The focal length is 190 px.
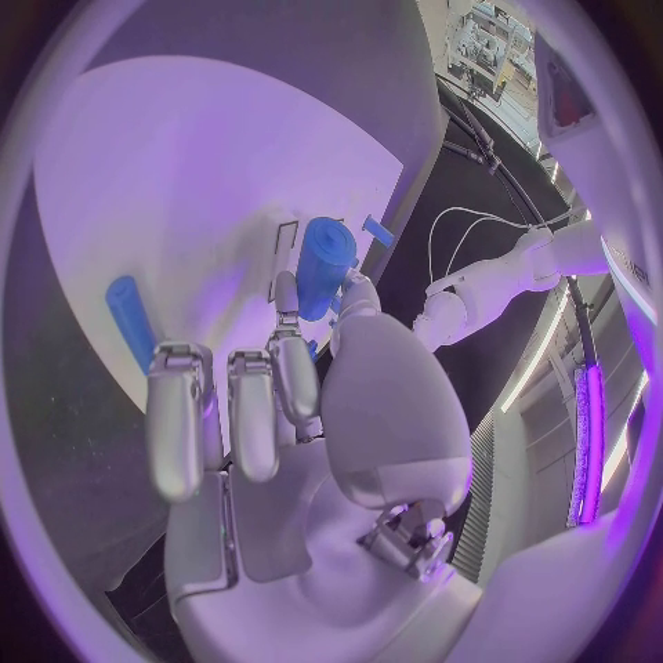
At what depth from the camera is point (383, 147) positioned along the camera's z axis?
0.547 feet

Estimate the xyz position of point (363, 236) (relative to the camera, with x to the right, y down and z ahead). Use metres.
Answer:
(0.062, -0.118, 0.278)

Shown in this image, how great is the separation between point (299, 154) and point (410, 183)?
37.5 cm

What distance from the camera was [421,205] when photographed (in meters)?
0.578

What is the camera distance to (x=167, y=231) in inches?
2.47

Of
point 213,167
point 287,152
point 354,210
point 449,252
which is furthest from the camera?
point 449,252

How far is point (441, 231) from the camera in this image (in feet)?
1.895

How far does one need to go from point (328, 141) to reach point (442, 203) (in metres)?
0.659

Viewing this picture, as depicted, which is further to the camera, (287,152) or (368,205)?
(368,205)

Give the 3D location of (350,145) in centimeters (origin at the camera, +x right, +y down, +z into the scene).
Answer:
(2.1, -12.4, 12.7)

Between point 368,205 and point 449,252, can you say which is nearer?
point 368,205

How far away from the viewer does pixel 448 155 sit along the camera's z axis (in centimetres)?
46.1

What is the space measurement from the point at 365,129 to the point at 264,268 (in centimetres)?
13.4

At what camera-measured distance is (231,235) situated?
9.6cm

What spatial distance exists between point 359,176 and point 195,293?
17.1 cm

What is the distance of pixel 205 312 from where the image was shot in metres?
0.109

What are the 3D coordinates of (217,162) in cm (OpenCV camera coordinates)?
(-4.9, -6.2, 6.4)

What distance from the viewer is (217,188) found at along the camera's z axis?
0.072 m

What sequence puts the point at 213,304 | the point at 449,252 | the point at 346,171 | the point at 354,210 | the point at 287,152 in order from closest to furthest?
the point at 287,152 → the point at 213,304 → the point at 346,171 → the point at 354,210 → the point at 449,252

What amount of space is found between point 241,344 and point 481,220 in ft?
2.605

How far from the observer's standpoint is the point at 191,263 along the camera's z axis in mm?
83

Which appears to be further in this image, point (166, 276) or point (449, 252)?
point (449, 252)
